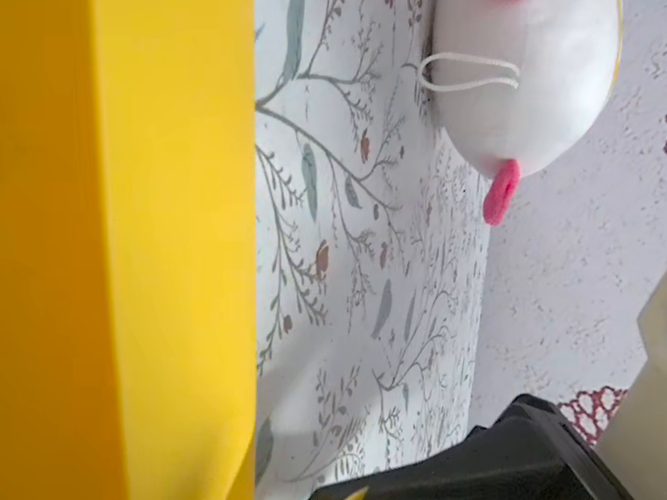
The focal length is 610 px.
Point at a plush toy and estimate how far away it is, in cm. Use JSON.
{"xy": [528, 7], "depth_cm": 25.4}
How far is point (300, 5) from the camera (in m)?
0.16
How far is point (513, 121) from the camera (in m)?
0.28
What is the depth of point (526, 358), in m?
0.74
